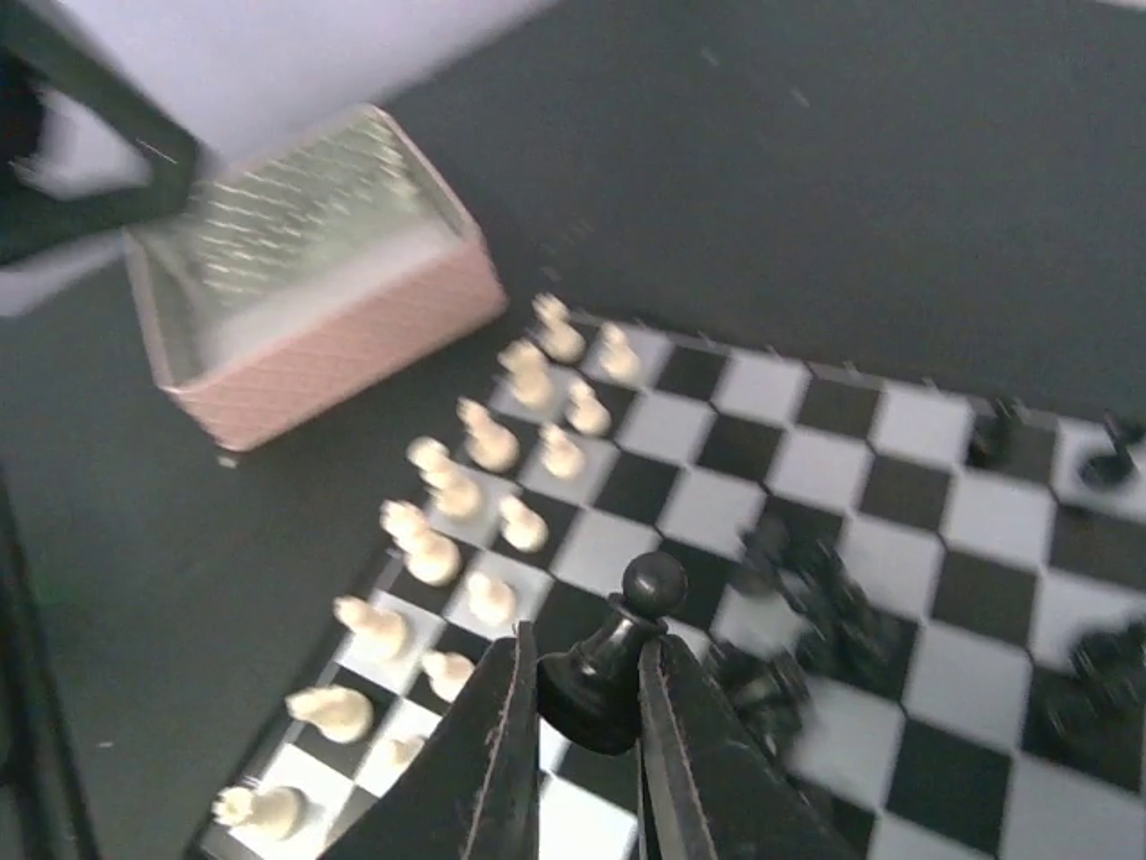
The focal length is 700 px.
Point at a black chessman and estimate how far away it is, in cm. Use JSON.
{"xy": [591, 681], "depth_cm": 9.2}
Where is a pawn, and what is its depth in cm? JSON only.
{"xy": [586, 416], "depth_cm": 30.1}
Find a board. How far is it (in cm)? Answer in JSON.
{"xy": [989, 565], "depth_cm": 23.9}
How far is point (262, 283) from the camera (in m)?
0.456
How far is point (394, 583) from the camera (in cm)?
28.2
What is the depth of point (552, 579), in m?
0.269
